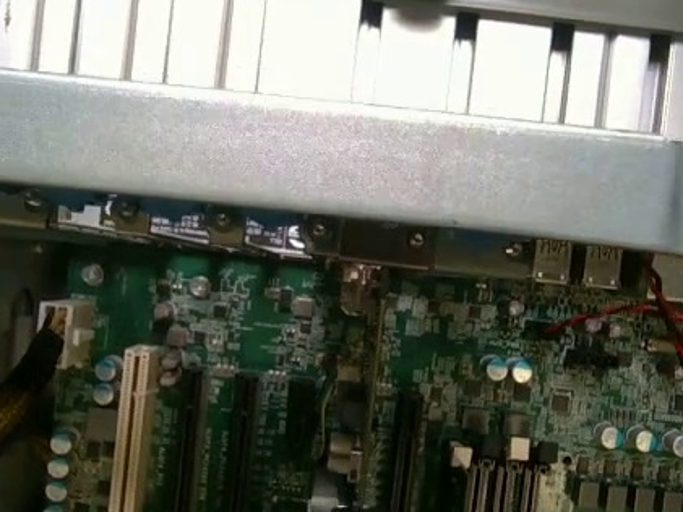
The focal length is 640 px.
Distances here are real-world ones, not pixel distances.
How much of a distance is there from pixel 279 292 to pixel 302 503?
82mm

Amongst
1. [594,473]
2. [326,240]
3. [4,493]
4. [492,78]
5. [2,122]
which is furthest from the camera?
[492,78]

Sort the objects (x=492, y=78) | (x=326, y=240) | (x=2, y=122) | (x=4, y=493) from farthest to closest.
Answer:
(x=492, y=78)
(x=4, y=493)
(x=326, y=240)
(x=2, y=122)

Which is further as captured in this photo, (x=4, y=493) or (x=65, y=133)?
(x=4, y=493)

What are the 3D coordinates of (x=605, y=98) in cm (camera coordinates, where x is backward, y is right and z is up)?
(-27.0, 10.8, 6.5)

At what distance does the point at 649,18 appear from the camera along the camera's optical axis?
26.6 cm

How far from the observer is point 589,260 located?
0.230 m

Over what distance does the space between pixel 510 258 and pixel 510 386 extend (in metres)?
0.123

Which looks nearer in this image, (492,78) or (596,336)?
(596,336)

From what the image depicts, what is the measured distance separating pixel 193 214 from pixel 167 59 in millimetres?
157

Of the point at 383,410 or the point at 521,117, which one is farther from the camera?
the point at 521,117

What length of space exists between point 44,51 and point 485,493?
0.815 feet

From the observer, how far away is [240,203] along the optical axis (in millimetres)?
94

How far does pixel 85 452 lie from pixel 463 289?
0.159 metres

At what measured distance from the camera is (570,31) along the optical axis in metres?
0.271

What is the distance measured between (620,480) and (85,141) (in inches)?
9.16

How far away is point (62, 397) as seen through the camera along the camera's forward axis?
240 mm

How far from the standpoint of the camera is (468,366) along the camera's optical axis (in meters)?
0.244

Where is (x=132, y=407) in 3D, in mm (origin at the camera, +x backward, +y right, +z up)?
(-228, -77, -56)

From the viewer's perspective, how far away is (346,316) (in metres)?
0.244

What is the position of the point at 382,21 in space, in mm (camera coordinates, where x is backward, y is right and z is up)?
(-269, 16, 96)

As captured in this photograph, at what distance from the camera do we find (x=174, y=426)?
0.790 ft

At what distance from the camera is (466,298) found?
9.66 inches
